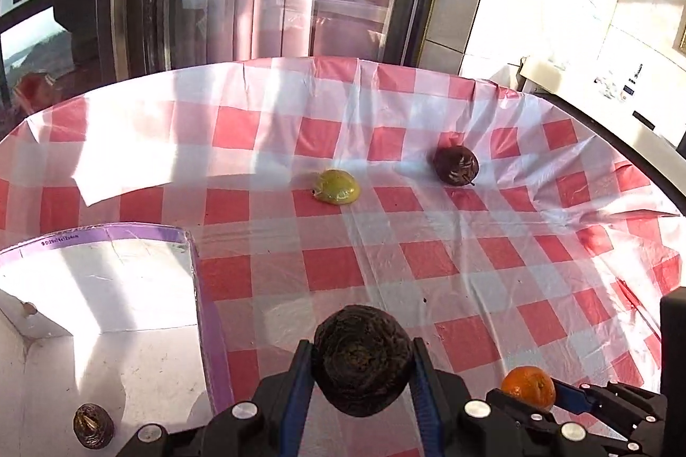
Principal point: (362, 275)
What would the coordinates of the small orange mandarin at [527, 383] be in the camera's reference frame (x right, y down, z forward), in cm?

(10.8, 7.5, 18.5)

